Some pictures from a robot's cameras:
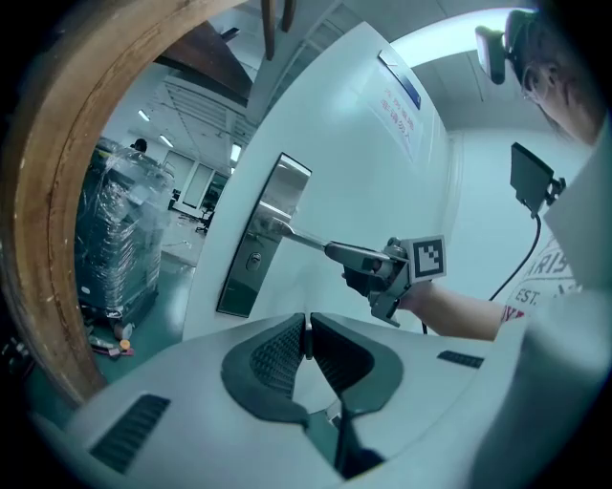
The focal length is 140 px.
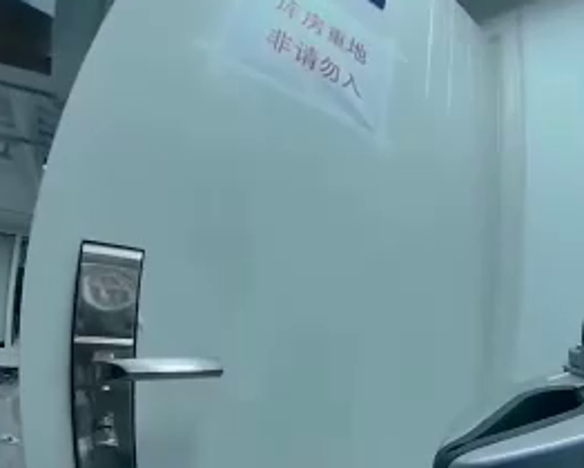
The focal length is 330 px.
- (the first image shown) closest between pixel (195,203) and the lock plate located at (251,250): lock plate located at (251,250)
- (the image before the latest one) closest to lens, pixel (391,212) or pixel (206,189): pixel (391,212)
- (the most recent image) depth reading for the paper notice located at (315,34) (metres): 0.606
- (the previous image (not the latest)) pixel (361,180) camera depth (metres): 0.340
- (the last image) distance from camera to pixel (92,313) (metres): 0.376
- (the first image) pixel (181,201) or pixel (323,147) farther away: pixel (181,201)
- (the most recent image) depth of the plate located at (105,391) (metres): 0.361
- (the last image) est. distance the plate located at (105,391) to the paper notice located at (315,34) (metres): 0.628
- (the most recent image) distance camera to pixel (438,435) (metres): 0.583
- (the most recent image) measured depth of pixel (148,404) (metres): 0.385
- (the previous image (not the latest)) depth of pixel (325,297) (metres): 0.369
